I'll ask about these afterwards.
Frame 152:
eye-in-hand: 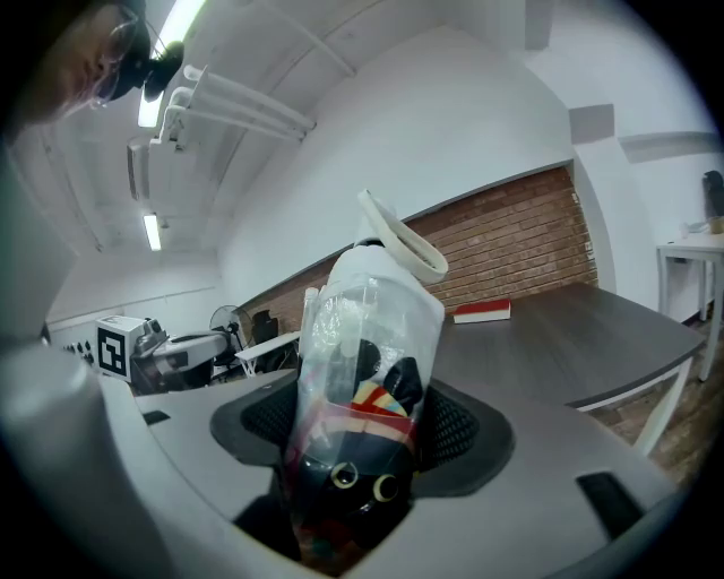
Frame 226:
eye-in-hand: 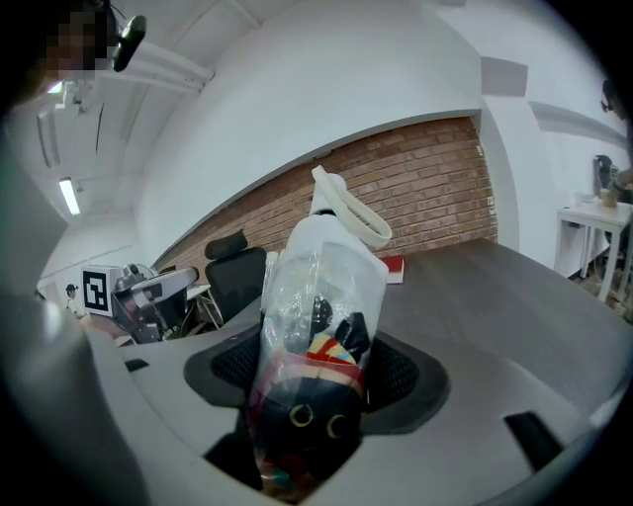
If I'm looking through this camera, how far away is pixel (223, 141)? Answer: Somewhere near 91.2 cm.
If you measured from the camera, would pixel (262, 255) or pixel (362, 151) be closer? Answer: That would be pixel (362, 151).
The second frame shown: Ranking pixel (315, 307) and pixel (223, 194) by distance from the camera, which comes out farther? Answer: Pixel (223, 194) is the more distant one.
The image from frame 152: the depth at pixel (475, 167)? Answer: Looks like 77.2 cm.
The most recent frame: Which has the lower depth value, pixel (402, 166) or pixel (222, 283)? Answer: Going with pixel (402, 166).
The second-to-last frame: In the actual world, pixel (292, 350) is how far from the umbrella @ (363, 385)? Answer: Estimated: 232.4 cm.
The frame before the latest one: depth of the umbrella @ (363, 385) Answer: It's 5.6 cm away.
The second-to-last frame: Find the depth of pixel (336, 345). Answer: Approximately 6.3 cm.
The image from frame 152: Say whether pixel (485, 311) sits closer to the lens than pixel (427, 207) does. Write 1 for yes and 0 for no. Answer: 1
